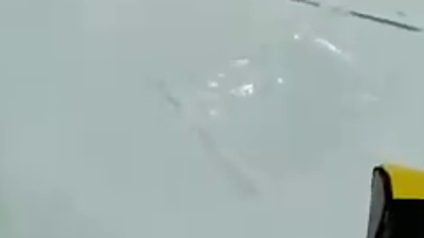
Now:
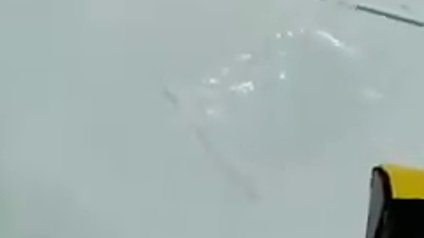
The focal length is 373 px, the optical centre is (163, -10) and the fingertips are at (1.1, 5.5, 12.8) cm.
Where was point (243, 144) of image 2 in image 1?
[244, 145]
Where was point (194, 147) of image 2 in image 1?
[195, 149]
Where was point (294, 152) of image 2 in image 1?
[293, 153]
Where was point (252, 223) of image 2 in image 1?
[254, 221]
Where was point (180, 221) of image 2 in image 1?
[184, 219]
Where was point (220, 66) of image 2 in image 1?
[217, 70]
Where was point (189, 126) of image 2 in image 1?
[190, 127]
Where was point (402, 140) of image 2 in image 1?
[397, 141]
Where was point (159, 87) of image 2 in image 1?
[157, 92]
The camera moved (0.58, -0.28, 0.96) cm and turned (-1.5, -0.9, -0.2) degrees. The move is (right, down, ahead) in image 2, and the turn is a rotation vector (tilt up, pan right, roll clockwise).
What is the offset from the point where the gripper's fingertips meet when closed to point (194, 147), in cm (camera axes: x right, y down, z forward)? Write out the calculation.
In image 1: (195, 149)
Lens distortion: too large to triangulate
Depth by eye ≈ 28.7 cm
Right of the camera ≈ 2.6 cm
Down from the camera ≈ 12.9 cm
Offset = (right, down, depth) − fingertips = (2.6, 12.9, 28.7) − (1.1, 5.5, 12.8) = (1.5, 7.4, 15.9) cm
Would closing now pinch that exact spot? no
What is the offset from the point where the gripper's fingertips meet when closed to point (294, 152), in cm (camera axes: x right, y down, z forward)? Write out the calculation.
In image 1: (293, 153)
Lens distortion: too large to triangulate
Depth by eye ≈ 27.5 cm
Right of the camera ≈ 10.9 cm
Down from the camera ≈ 13.4 cm
Offset = (right, down, depth) − fingertips = (10.9, 13.4, 27.5) − (1.1, 5.5, 12.8) = (9.8, 7.9, 14.7) cm
Would closing now pinch that exact spot? no
